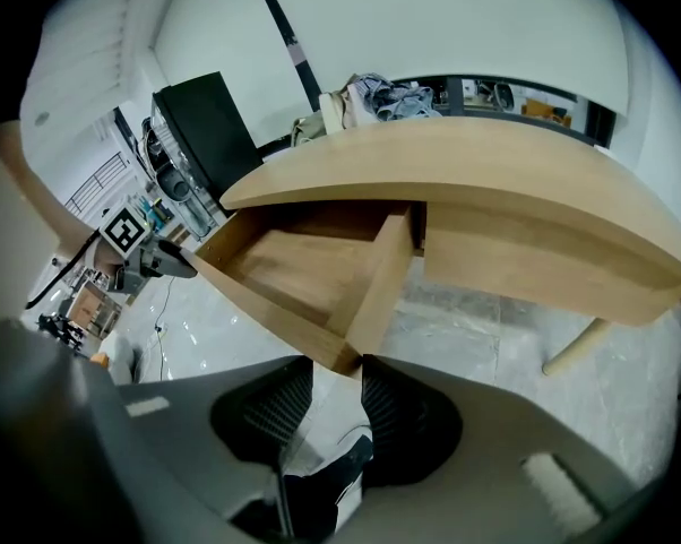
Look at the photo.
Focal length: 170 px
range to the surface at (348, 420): 35.4 cm
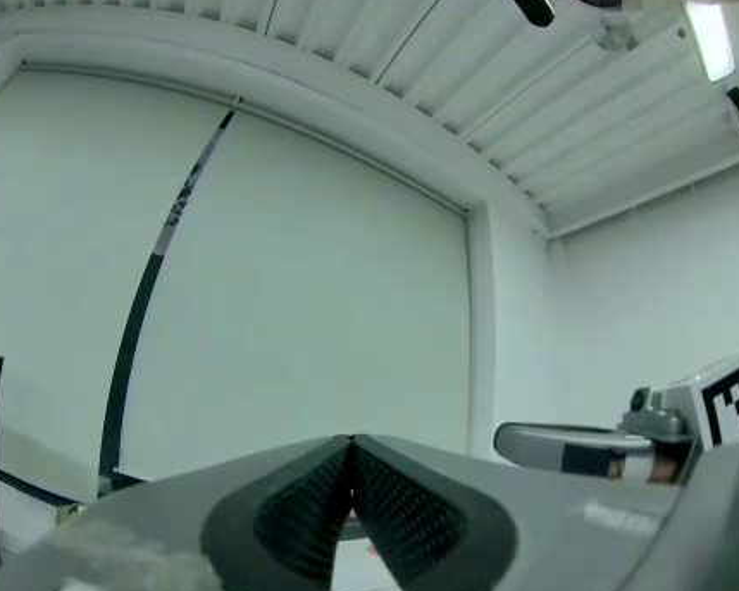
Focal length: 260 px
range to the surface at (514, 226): 191.2 cm
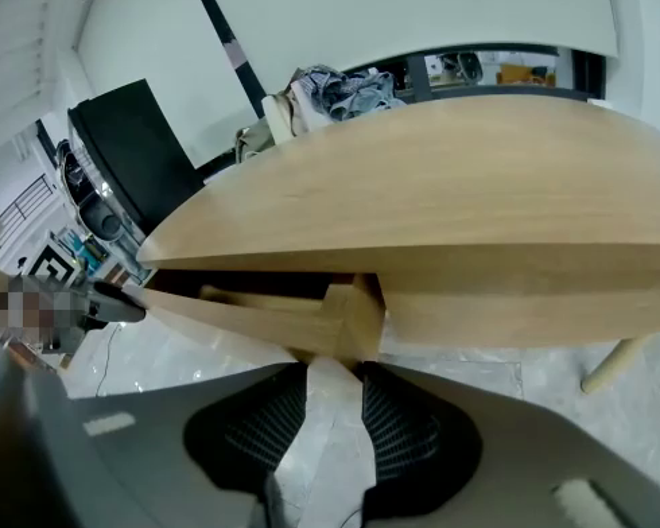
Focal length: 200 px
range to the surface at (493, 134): 11.6 cm
